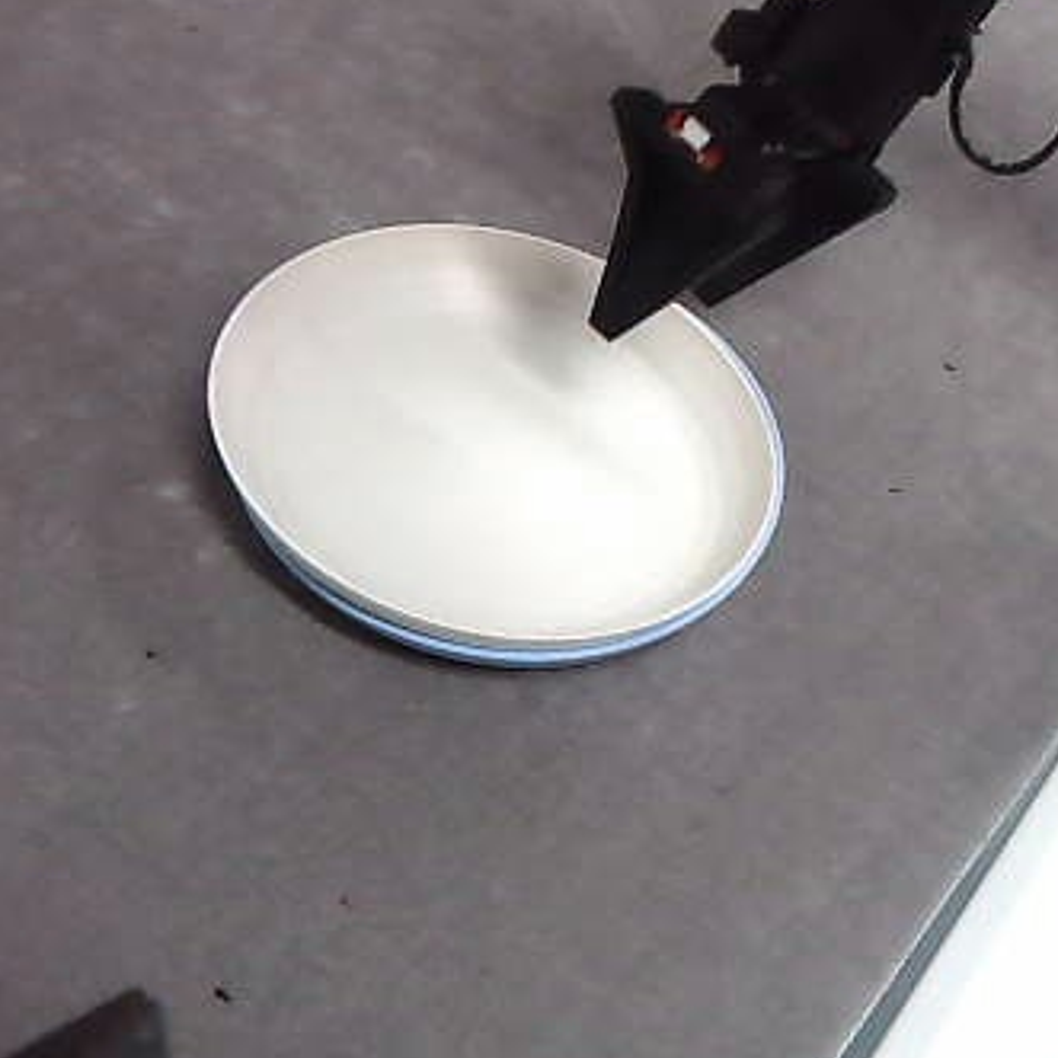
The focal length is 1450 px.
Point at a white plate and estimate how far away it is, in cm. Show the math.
Position in the image: (487, 481)
Endpoints: (241, 304), (738, 587)
Size in the image = sqrt((738 - 241)^2 + (587 - 304)^2) = 572 px
Real size ≈ 20.5 cm
Distance from the camera = focal length * real size / size in the image = 1450 * 20.5 / 572 = 52.0 cm
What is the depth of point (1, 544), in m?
0.491
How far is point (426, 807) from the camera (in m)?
0.465
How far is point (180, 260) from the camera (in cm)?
58.1
